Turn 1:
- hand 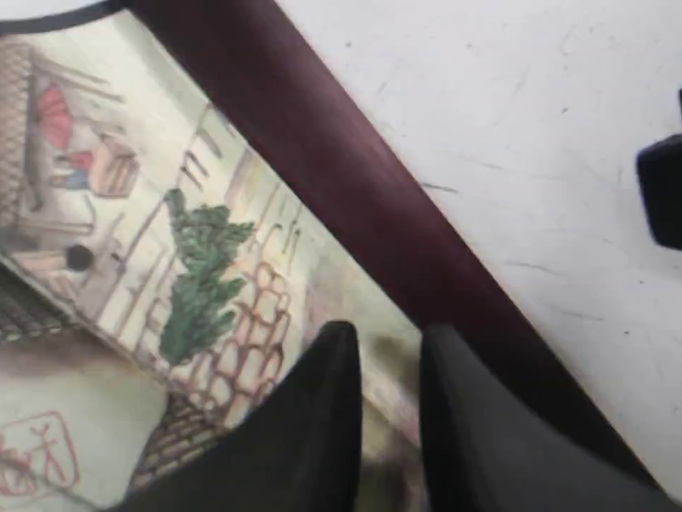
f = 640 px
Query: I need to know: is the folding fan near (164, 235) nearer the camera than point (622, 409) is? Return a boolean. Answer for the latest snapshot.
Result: true
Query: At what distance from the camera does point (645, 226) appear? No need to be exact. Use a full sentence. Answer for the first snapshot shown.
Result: Point (645, 226) appears at a camera distance of 173 mm.
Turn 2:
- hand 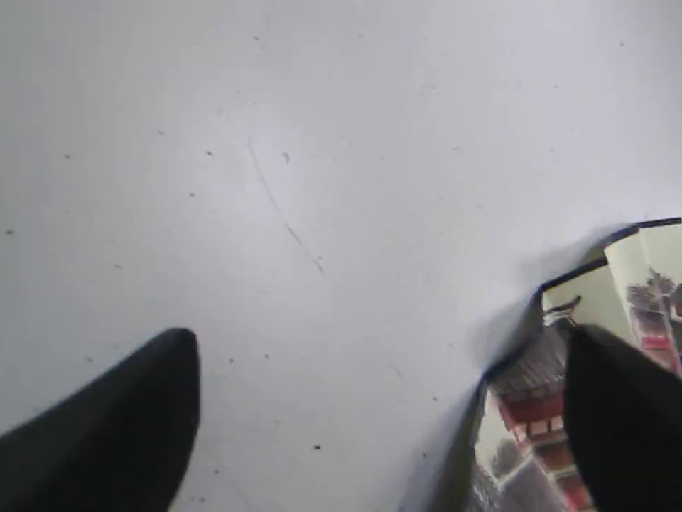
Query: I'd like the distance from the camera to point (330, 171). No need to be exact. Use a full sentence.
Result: Relative to the camera, point (330, 171) sits at a depth of 213 mm.
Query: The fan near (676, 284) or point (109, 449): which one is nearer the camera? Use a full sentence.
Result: In the comparison between the fan near (676, 284) and point (109, 449), the closer to the camera is point (109, 449).
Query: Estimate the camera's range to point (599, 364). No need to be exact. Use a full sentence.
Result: Along the camera's viewing axis, point (599, 364) is 104 mm out.
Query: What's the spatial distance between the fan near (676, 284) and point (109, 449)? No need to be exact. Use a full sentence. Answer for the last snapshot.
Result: The distance from the fan near (676, 284) to point (109, 449) is 356 mm.
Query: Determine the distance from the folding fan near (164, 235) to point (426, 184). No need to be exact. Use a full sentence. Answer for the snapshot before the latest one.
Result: In the real scene, the folding fan near (164, 235) and point (426, 184) are separated by 64 mm, point to point.
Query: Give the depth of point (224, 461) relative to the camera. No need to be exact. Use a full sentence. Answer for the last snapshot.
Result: In camera coordinates, point (224, 461) has a depth of 172 mm.
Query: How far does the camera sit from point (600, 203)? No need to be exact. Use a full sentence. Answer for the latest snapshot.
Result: By my estimate, point (600, 203) is 334 mm from the camera.
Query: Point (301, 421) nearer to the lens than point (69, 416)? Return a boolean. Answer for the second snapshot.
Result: false
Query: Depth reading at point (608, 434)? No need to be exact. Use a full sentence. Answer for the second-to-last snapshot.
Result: Point (608, 434) lies at roughly 158 mm from the camera.
